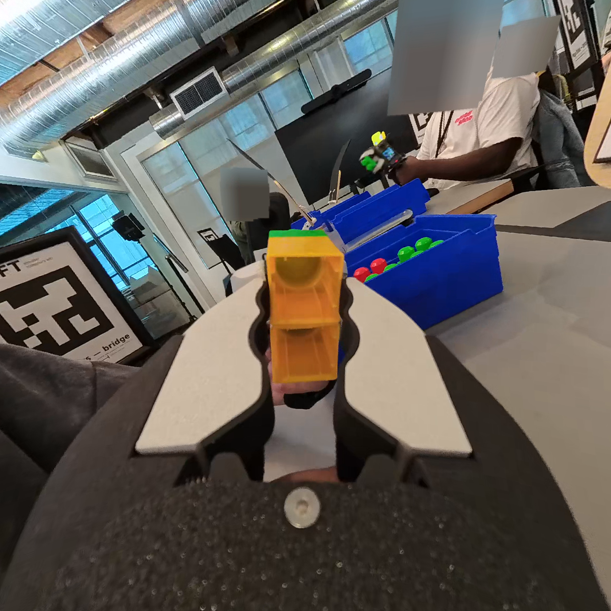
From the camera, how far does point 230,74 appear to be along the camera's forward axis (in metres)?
3.855

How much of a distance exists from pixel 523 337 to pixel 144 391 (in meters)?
0.348

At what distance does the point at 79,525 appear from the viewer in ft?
0.166

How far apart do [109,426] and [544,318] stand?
15.13 inches

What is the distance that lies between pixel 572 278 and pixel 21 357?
0.679m

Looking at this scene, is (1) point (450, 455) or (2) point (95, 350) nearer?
(1) point (450, 455)

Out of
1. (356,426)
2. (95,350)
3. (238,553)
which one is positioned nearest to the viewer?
(238,553)

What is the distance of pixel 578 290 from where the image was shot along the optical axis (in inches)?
12.72

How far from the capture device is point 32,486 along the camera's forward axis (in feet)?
1.031

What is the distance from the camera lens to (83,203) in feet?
14.563

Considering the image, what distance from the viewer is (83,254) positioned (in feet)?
2.013

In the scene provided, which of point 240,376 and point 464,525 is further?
point 240,376

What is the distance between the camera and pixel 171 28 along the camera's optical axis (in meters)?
2.571

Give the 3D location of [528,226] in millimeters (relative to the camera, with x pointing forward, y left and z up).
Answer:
(529, -404, 143)

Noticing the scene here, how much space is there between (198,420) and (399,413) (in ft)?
0.153

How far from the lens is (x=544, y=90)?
1024mm

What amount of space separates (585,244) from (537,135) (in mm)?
989

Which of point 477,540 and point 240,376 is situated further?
point 240,376

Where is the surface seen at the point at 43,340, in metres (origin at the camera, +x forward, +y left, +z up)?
(0.562, 0.498, -0.066)

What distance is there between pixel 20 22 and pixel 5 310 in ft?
8.941

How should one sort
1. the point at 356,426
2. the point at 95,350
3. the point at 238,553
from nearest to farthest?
the point at 238,553
the point at 356,426
the point at 95,350

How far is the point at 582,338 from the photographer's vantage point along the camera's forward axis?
0.870ft

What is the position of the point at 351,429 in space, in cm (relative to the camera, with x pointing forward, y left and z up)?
(7.1, -1.1, -3.0)
